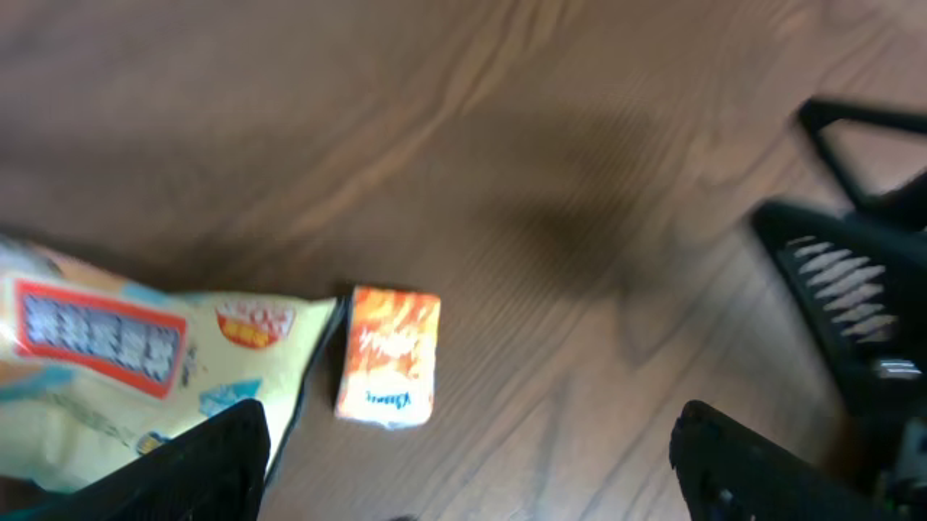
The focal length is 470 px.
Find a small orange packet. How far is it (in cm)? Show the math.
Pixel: (387, 378)
Endpoints: (382, 424), (398, 292)
Apparent size = √((398 − 382)² + (424 − 292)²) = 133 px
True size ≈ 7.4 cm
Distance from the camera = focal length × true size / apparent size = 470 × 7.4 / 133 = 26.2 cm
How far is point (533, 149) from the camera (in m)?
0.37
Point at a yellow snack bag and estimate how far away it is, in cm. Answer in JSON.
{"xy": [131, 361], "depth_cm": 22.5}
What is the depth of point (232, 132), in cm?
32.3
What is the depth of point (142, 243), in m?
0.28
